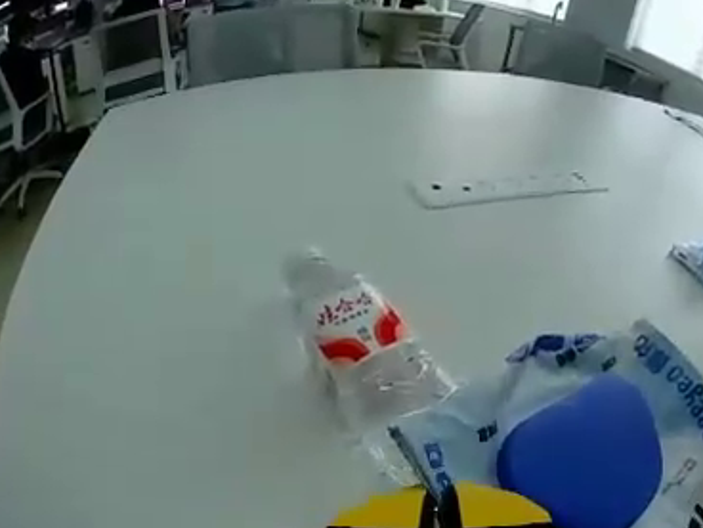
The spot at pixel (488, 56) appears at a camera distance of 3.429 metres.
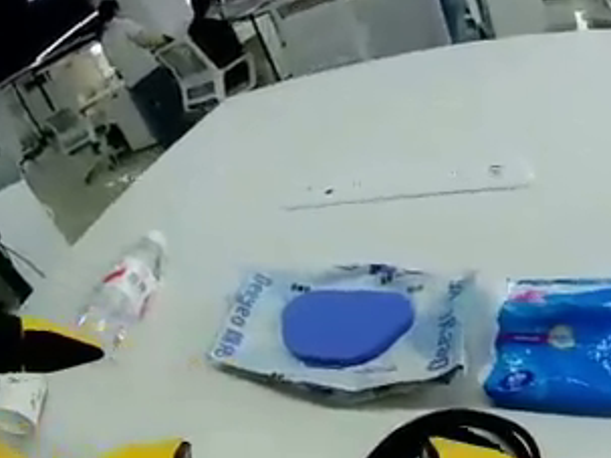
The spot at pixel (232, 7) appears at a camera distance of 3.285 metres.
